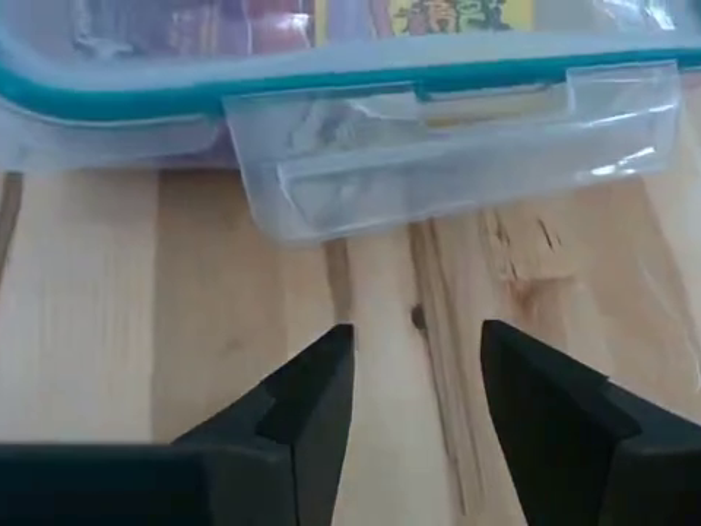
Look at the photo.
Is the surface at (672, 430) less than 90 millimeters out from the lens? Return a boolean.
True
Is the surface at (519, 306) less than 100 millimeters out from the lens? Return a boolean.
False
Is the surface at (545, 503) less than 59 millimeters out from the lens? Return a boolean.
False
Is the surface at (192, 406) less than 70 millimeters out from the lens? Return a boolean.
False
